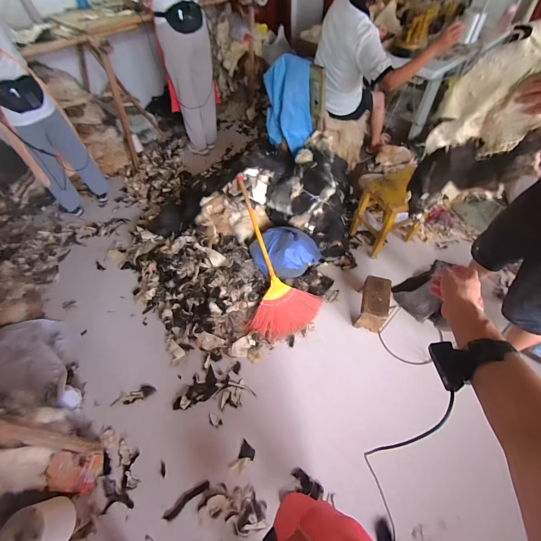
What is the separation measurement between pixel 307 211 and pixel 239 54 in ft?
5.091

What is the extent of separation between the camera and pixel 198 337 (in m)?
1.408

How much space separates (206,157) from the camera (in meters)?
2.183

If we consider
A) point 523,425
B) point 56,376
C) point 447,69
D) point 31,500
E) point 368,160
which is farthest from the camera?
point 368,160

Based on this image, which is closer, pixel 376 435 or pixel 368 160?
pixel 376 435

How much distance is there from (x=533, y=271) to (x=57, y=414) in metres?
1.833

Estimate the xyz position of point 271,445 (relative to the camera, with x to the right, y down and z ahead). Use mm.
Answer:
(3, 757, 1170)

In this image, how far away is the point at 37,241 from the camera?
69.60 inches

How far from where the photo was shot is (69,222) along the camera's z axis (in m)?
1.825

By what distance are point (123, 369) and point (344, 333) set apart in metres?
1.144

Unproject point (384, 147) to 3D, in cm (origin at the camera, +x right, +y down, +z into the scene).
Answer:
(80.0, -86.8, 189.7)

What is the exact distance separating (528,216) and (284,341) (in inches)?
43.37

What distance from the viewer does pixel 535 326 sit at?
1.001 m

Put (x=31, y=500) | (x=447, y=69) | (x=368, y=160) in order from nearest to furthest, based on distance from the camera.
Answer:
(x=31, y=500) → (x=447, y=69) → (x=368, y=160)

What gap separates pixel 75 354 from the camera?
137.8 centimetres

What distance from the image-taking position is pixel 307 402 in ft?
4.135

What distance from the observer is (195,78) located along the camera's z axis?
187.6 centimetres

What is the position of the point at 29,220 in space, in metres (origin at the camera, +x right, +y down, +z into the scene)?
(-1.673, -0.347, 1.874)

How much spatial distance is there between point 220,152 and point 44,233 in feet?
4.509

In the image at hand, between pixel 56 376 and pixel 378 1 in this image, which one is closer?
pixel 56 376

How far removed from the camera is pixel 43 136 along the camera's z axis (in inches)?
59.22

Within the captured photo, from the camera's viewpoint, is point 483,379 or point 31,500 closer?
point 483,379

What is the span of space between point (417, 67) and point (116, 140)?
1972 mm
